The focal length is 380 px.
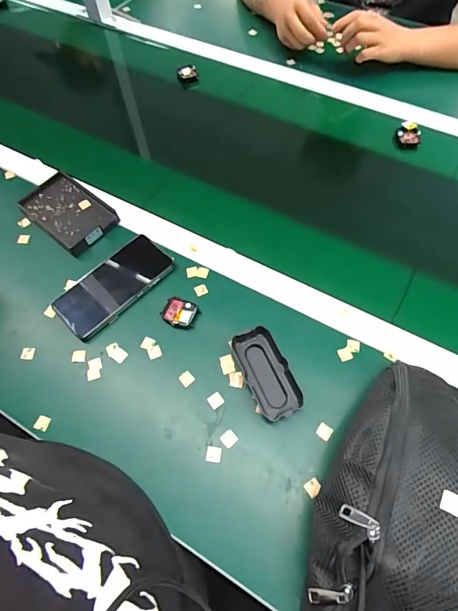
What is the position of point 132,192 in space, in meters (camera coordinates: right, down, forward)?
(-0.154, -0.180, 0.603)

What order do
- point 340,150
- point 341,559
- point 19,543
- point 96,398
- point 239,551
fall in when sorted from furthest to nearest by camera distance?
point 340,150, point 96,398, point 239,551, point 341,559, point 19,543

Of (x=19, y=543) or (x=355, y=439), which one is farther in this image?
(x=355, y=439)

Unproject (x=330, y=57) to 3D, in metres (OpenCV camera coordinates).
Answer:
(0.213, -0.522, 0.794)

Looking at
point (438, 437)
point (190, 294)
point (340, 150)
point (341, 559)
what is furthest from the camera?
point (340, 150)

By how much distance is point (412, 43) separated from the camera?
2.304 feet

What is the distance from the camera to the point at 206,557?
15.07 inches

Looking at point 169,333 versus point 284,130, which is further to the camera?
point 284,130

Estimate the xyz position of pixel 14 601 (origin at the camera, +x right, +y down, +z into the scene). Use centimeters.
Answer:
(-11.8, 16.4, 20.8)

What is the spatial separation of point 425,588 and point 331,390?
0.205m

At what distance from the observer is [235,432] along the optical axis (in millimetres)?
438

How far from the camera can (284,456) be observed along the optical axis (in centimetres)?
42.2

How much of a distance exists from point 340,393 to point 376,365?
0.196 ft

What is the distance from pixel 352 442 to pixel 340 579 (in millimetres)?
113

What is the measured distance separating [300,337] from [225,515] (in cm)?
22.5

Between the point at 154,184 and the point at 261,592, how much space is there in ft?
1.802

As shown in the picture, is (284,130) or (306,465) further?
(284,130)

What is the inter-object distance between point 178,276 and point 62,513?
320 mm

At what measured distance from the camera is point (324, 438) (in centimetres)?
43.1

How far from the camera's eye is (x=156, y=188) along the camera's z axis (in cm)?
59.8

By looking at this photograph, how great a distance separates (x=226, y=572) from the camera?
376 mm

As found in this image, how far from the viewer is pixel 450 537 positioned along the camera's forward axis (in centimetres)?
30.3

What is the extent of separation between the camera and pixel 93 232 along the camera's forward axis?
0.554 metres
